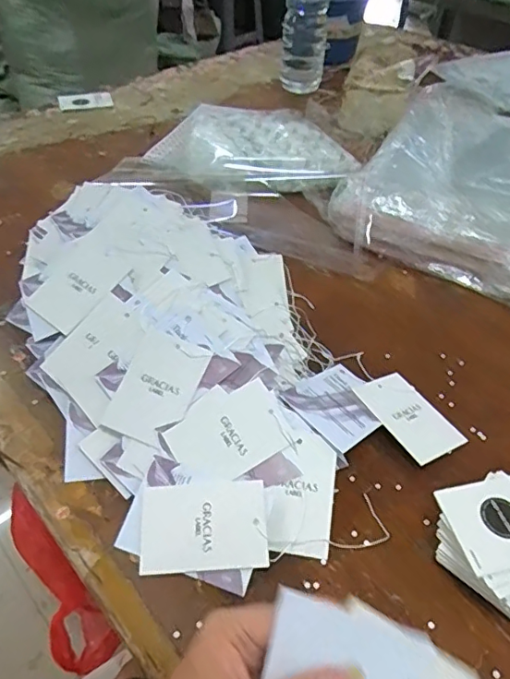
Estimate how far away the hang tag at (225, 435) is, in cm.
41.3
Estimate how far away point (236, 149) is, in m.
0.747
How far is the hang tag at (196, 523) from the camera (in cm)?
38.0
